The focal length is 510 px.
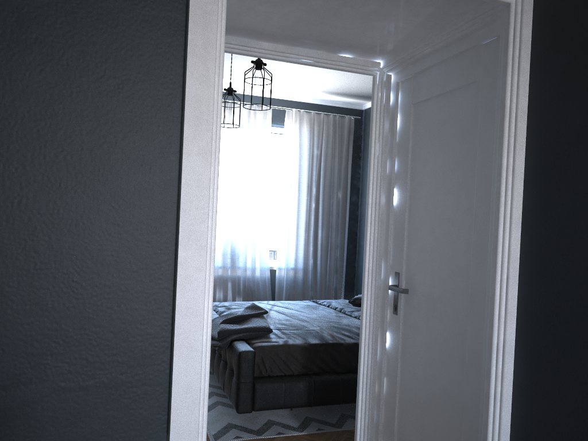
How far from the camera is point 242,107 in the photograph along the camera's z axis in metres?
6.06

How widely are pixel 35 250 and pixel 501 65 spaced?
5.41 ft

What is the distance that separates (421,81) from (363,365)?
1.44 meters

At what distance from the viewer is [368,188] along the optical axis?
2.63 metres

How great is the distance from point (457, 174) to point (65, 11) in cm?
154

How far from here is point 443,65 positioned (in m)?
2.22

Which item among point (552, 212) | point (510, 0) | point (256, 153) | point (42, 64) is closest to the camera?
point (42, 64)

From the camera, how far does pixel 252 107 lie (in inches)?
240

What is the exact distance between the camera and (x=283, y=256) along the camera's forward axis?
20.6 feet

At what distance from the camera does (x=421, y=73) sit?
2.38 meters

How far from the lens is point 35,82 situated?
4.13 ft

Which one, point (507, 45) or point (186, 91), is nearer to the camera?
point (186, 91)

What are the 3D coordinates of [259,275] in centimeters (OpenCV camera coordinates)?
(-41, 57, 613)

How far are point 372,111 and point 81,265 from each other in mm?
1774

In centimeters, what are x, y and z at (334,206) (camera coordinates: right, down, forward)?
(51, -28, 646)

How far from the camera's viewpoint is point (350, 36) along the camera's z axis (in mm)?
2259

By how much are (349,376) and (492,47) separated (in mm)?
2365

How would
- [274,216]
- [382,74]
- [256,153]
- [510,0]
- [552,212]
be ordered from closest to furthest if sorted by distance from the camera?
[552,212], [510,0], [382,74], [256,153], [274,216]

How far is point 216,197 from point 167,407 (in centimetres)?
59

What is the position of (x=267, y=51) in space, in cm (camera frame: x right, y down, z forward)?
(-13, -84, 241)

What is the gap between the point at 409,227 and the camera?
2432mm

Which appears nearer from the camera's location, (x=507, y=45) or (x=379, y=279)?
(x=507, y=45)

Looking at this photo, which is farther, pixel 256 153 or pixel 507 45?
pixel 256 153
